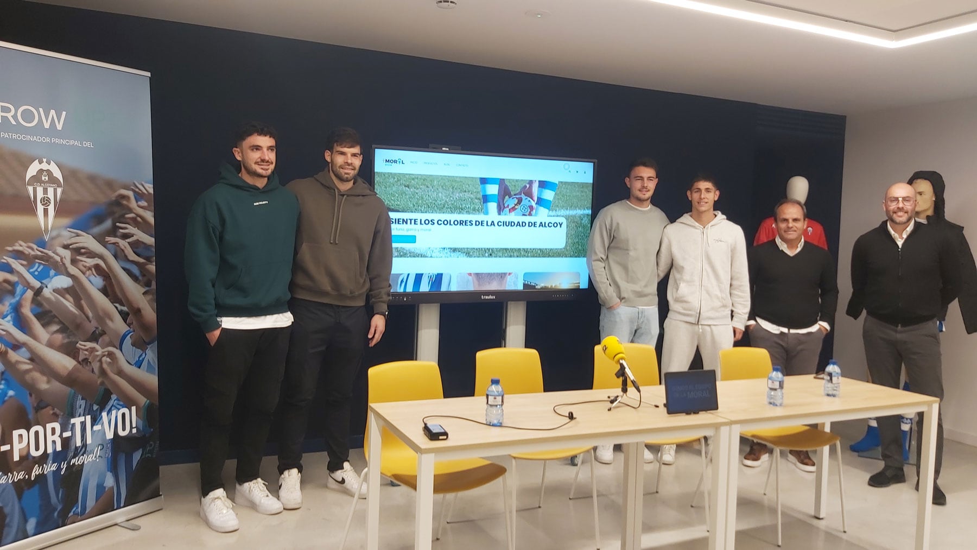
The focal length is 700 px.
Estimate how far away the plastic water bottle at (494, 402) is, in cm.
253.5
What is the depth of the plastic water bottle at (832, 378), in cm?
318.8
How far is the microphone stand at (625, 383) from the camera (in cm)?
289.1
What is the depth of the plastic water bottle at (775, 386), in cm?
299.0
